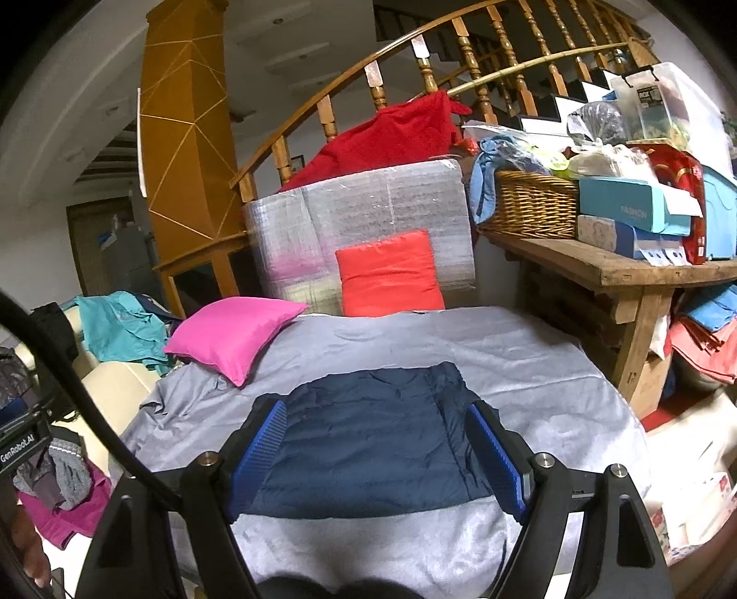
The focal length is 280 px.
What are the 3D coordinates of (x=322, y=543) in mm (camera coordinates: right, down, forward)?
(-75, 318, 315)

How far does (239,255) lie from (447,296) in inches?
38.34

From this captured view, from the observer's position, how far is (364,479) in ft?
1.173

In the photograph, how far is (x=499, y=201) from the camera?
0.746m

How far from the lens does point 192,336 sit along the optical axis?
77.1cm

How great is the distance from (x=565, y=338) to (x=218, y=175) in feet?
4.937

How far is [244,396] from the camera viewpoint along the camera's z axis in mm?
707

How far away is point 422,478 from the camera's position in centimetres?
35.0

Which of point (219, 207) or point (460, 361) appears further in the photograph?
point (219, 207)

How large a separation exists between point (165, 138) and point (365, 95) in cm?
359.3

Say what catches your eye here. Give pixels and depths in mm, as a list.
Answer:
- wicker basket (535, 203): 686 mm
- wooden bench (613, 272): 399 mm

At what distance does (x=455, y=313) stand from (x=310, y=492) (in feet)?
2.490

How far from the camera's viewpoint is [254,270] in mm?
1285

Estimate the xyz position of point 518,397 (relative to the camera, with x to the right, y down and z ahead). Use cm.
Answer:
(29.2, 15.0, 50.8)

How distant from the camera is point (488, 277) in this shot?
1212 mm

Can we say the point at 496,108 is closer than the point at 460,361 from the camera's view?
No

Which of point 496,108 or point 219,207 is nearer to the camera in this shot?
point 219,207

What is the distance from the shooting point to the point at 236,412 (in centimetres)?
64.4
